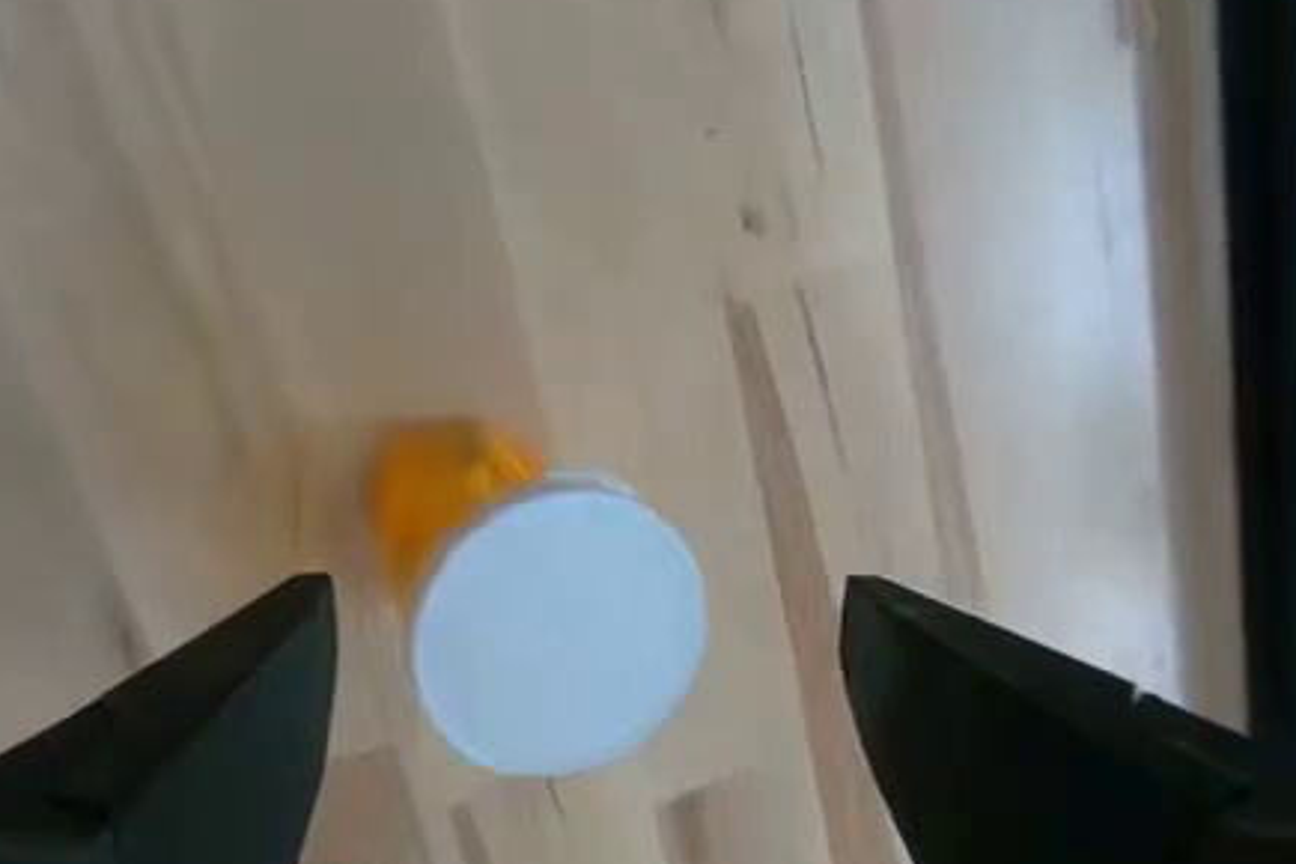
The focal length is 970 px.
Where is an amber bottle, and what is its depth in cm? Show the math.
Location: (540, 609)
Opposite edges: (413, 623), (682, 536)
Size in the image = sqrt((682 - 413)^2 + (623 - 536)^2) = 283 px
Physical size: about 4.1 cm
Distance = focal length * physical size / size in the image = 970 * 4.1 / 283 = 14.1 cm
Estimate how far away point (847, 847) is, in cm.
25.6
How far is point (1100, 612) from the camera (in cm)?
26.4
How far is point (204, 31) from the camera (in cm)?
16.7
